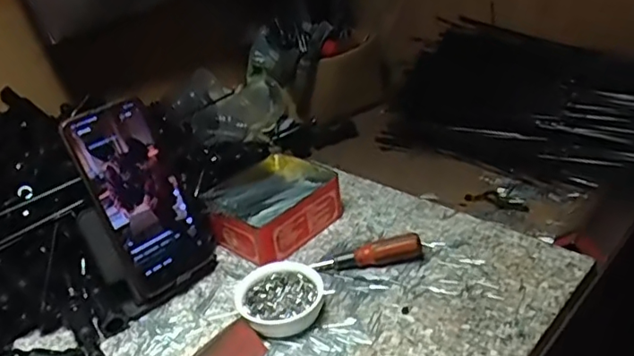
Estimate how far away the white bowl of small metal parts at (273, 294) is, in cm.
47.6
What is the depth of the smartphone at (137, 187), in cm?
50.8
